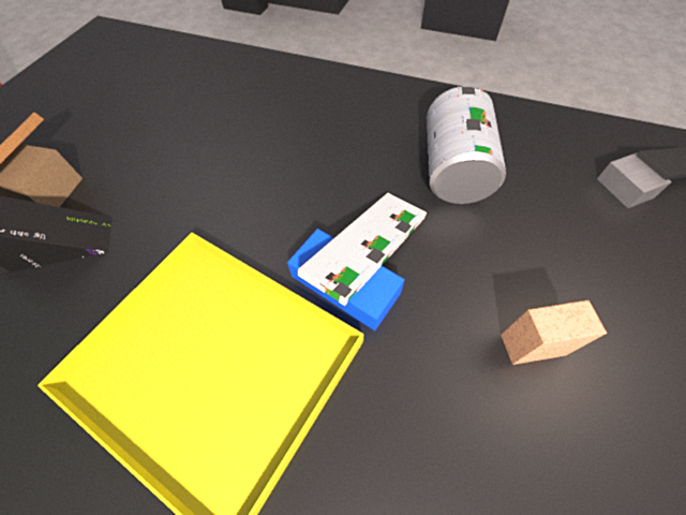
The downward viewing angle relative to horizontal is 59 degrees.
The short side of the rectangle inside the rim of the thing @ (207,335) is 17.3 cm.
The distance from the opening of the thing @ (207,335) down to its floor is 1.8 cm.
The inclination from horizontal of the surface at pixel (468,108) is 3 degrees.
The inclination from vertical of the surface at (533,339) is 0 degrees.
